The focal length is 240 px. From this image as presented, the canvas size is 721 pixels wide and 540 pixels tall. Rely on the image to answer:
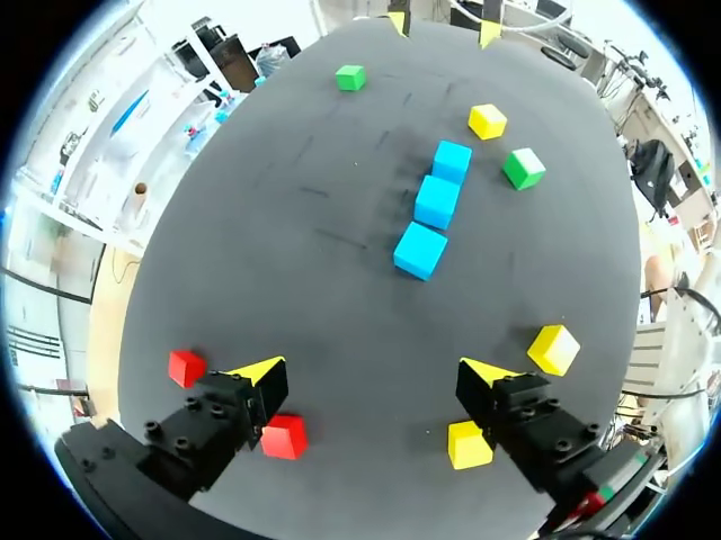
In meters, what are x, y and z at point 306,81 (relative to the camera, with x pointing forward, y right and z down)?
(0.283, -0.106, -0.319)

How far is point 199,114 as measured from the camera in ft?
3.168

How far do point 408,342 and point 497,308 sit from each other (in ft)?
0.262

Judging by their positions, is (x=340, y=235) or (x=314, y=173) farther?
(x=314, y=173)

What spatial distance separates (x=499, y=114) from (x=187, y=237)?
1.318 ft

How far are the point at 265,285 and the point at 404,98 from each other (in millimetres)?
282

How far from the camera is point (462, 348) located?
0.568ft

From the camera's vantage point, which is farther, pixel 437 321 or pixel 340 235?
pixel 340 235

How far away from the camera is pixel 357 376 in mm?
177

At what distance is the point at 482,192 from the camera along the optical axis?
20.1 cm

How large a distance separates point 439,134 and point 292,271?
21.4cm

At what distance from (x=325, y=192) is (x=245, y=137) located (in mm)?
184

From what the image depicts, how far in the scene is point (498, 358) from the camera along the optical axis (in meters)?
0.167

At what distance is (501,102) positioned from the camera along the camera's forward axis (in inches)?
9.10

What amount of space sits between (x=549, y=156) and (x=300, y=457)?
16.77 inches

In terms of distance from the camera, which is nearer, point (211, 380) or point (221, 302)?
point (211, 380)

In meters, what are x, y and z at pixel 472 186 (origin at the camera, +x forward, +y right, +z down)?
(0.204, 0.098, -0.086)

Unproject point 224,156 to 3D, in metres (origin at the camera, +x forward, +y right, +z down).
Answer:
(0.260, -0.209, -0.168)

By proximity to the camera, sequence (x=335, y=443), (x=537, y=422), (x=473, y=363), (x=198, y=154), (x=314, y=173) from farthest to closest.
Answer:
(x=198, y=154), (x=314, y=173), (x=335, y=443), (x=473, y=363), (x=537, y=422)

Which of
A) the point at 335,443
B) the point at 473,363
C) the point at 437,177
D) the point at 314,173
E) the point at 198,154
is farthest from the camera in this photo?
the point at 198,154

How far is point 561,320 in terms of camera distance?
6.48 inches

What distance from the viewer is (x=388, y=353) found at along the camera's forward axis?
179 millimetres

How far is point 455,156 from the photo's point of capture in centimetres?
18.0
